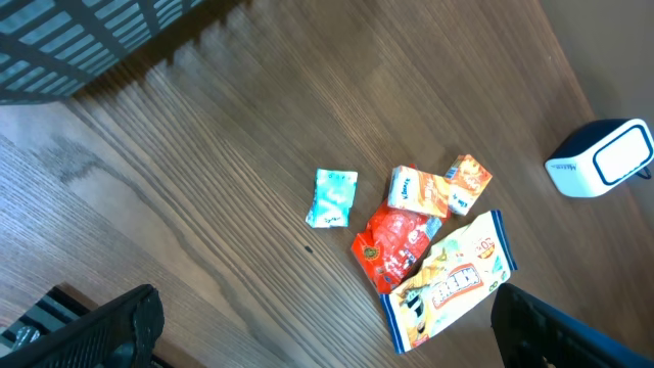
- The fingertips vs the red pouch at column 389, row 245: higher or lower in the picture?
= lower
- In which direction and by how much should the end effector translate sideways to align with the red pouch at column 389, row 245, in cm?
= right: 8.1
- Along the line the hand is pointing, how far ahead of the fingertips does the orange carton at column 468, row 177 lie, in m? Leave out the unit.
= 0.355
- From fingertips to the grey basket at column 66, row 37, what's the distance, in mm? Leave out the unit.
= 233
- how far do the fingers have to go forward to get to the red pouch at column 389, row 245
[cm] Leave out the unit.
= 28.1
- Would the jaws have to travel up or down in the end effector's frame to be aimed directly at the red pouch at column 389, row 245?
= down
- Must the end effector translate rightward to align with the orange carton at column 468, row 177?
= yep
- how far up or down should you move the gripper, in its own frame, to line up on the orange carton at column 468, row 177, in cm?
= down: 12.4
